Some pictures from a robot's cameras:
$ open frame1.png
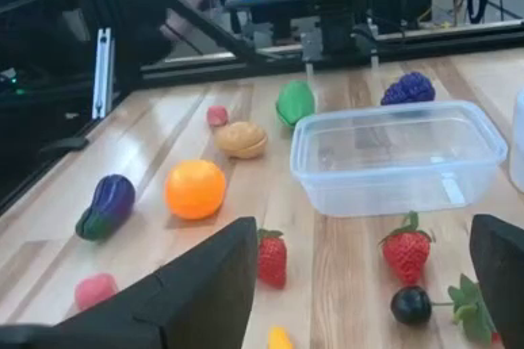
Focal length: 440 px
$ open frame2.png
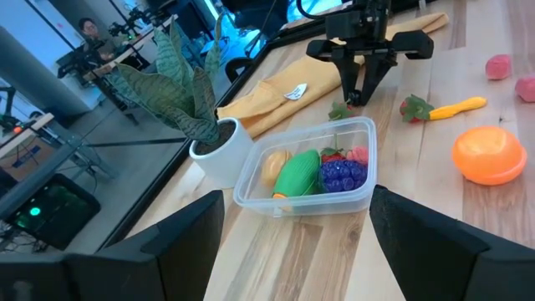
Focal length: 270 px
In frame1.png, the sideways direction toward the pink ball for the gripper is left.
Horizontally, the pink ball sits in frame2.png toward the right.
